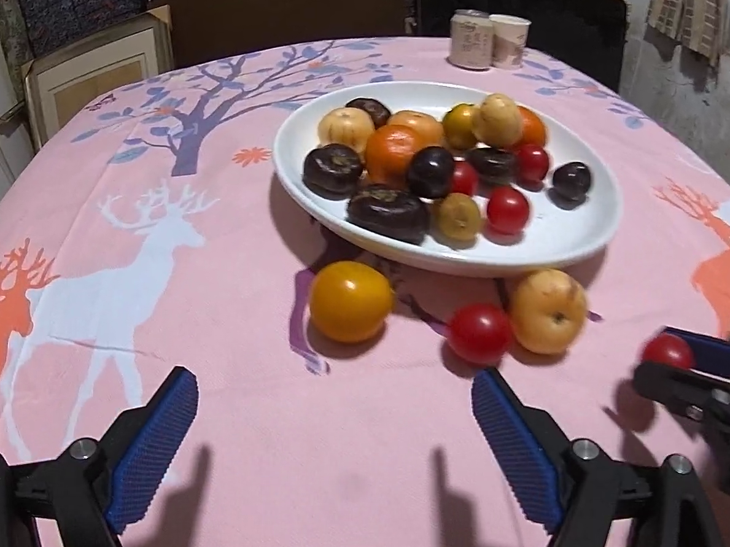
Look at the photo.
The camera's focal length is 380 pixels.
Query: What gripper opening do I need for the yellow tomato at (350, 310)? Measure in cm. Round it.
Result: approximately 4cm
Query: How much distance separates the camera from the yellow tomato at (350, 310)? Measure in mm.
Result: approximately 161mm
